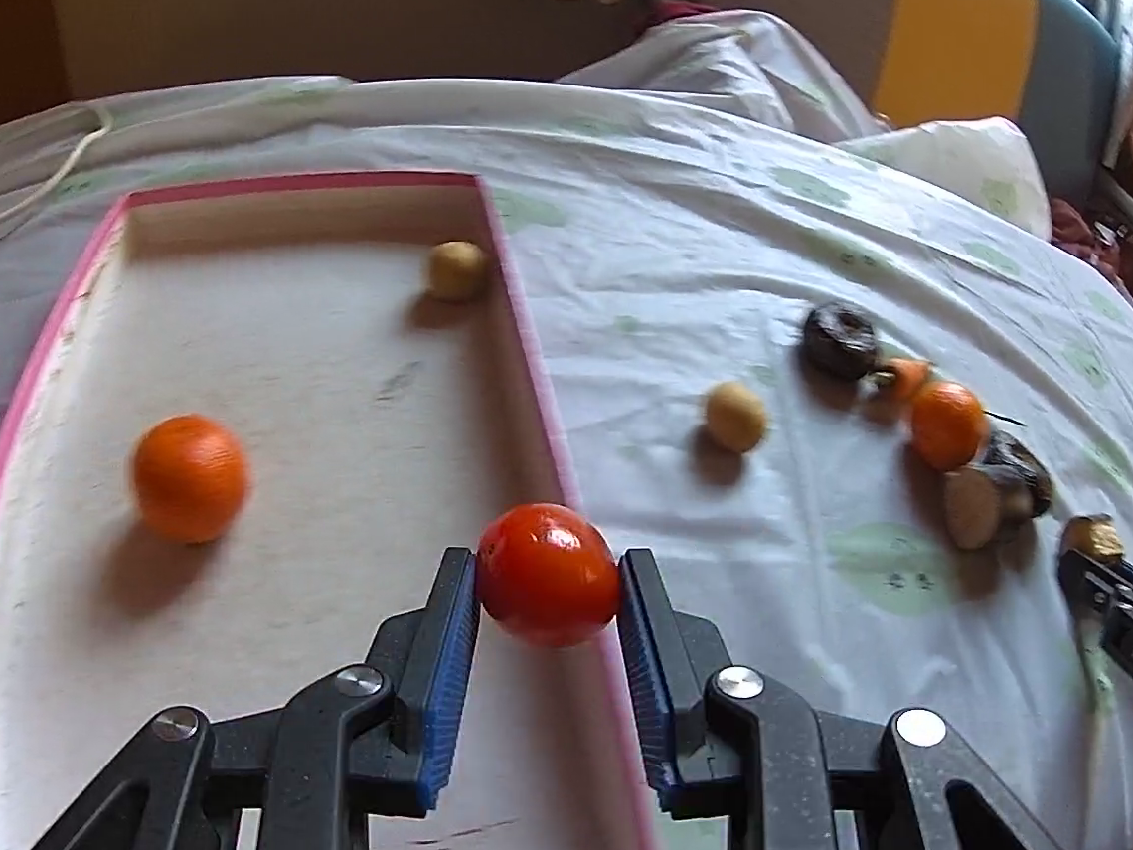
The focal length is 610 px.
Suppose the lens is sharp at the distance of the small tan fruit at <455, 268>. Is the tomato at <548, 573> blurry from being behind the focus or in front of the focus? in front of the focus
If someone pokes the left side of the tomato at <548, 573> from the camera's perspective, does it slide farther or closer with respect to the orange at <189, 476>? farther
Suppose the small tan fruit at <455, 268> and the tomato at <548, 573> were shifted, keeping their distances from the camera, so it looked straight through both. Which would be in front, the tomato at <548, 573> or the small tan fruit at <455, 268>? the tomato
From the camera's view, does putting your hand on the right side of the small tan fruit at <455, 268> and pushing move the small tan fruit at <455, 268> toward the orange at <189, 476>? yes
